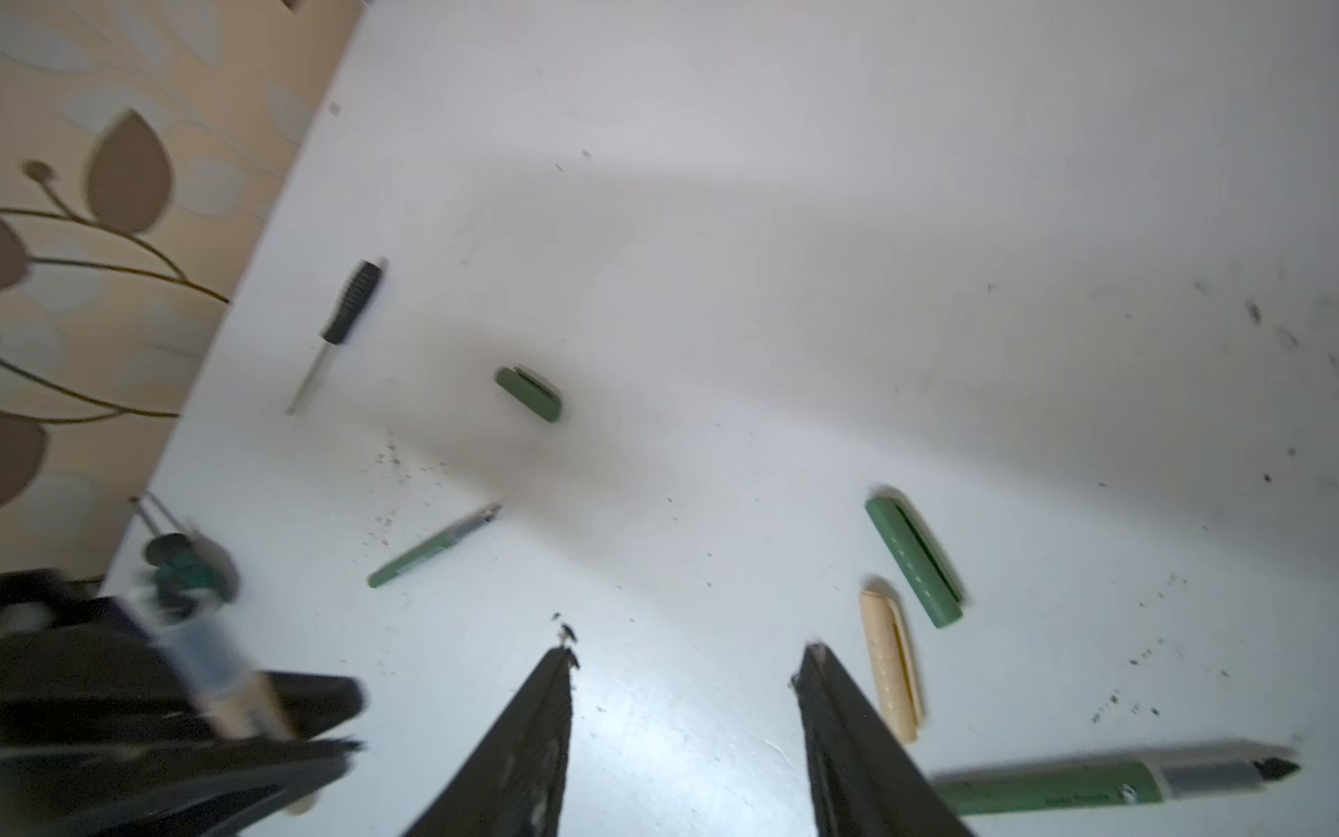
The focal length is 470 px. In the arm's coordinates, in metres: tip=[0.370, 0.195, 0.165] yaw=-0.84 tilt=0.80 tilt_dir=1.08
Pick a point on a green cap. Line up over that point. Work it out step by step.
Green cap: at (914, 562)
Where the gripper would land: (785, 596)
Gap right in the picture ≈ 0.061 m
Gap up in the picture ≈ 0.017 m
Picture right, in the arm's axes = (cos(yaw), sin(yaw)) = (cos(-0.84), sin(-0.84)) = (0.667, -0.745)
Picture up, in the arm's axes = (-sin(yaw), cos(yaw)) = (0.745, 0.667)
Move = gap right · picture right + gap up · picture up = 0.061 · (0.667, -0.745) + 0.017 · (0.745, 0.667) = (0.053, -0.034) m
New position = tip + move = (0.370, 0.195) + (0.053, -0.034) = (0.423, 0.161) m
Length of the move = √(0.053² + (-0.034)²) = 0.063 m
Already lined up (within 0.02 m)? 0.063 ≥ 0.02, so no
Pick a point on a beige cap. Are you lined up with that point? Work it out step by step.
Beige cap: at (891, 663)
Where the gripper would land: (785, 596)
Gap right in the picture ≈ 0.047 m
Gap up in the picture ≈ -0.024 m
Picture right, in the arm's axes = (cos(yaw), sin(yaw)) = (cos(-0.84), sin(-0.84)) = (0.667, -0.745)
Picture up, in the arm's axes = (-sin(yaw), cos(yaw)) = (0.745, 0.667)
Move = gap right · picture right + gap up · picture up = 0.047 · (0.667, -0.745) + (-0.024) · (0.745, 0.667) = (0.013, -0.051) m
New position = tip + move = (0.370, 0.195) + (0.013, -0.051) = (0.383, 0.144) m
Length of the move = √(0.013² + (-0.051)²) = 0.053 m
Lined up (within 0.02 m)? 0.053 ≥ 0.02, so no
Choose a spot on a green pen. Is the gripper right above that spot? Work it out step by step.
Green pen: at (1116, 787)
Where the gripper would land: (785, 596)
Gap right in the picture ≈ 0.121 m
Gap up in the picture ≈ -0.059 m
Picture right, in the arm's axes = (cos(yaw), sin(yaw)) = (cos(-0.84), sin(-0.84)) = (0.667, -0.745)
Picture up, in the arm's axes = (-sin(yaw), cos(yaw)) = (0.745, 0.667)
Move = gap right · picture right + gap up · picture up = 0.121 · (0.667, -0.745) + (-0.059) · (0.745, 0.667) = (0.037, -0.129) m
New position = tip + move = (0.370, 0.195) + (0.037, -0.129) = (0.407, 0.066) m
Length of the move = √(0.037² + (-0.129)²) = 0.134 m
Lined up (within 0.02 m)? 0.134 ≥ 0.02, so no
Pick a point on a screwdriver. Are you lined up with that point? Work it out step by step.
Screwdriver: at (340, 319)
Where the gripper would land: (785, 596)
Gap right in the picture ≈ -0.369 m
Gap up in the picture ≈ 0.202 m
Picture right, in the arm's axes = (cos(yaw), sin(yaw)) = (cos(-0.84), sin(-0.84)) = (0.667, -0.745)
Picture up, in the arm's axes = (-sin(yaw), cos(yaw)) = (0.745, 0.667)
Move = gap right · picture right + gap up · picture up = -0.369 · (0.667, -0.745) + 0.202 · (0.745, 0.667) = (-0.096, 0.410) m
New position = tip + move = (0.370, 0.195) + (-0.096, 0.410) = (0.274, 0.605) m
Length of the move = √((-0.096)² + 0.410²) = 0.421 m
Lined up (within 0.02 m)? 0.421 ≥ 0.02, so no
